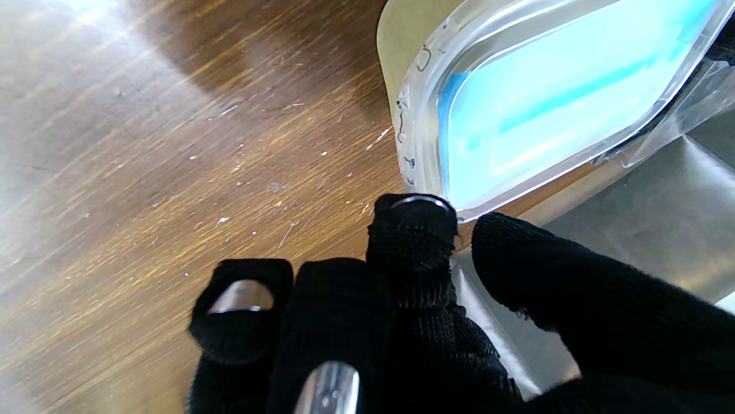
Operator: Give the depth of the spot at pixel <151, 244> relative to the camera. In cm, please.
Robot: About 17.2 cm
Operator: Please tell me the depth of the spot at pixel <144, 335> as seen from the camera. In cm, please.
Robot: About 24.8 cm
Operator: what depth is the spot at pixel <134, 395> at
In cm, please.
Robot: About 34.0 cm
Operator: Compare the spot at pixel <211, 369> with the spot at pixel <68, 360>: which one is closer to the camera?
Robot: The spot at pixel <211, 369>
